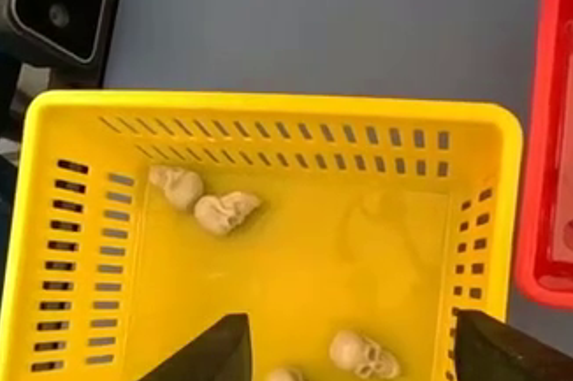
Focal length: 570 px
[request] What forward distance along the gripper's axis separates the fingertips from the yellow tray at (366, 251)? Roughly is fine. Tell me briefly.
[reply] About 10 centimeters, forward only.
[request] Is the yellow tray right of the gripper or left of it? Tell me briefly.
[reply] Confirmed: right.
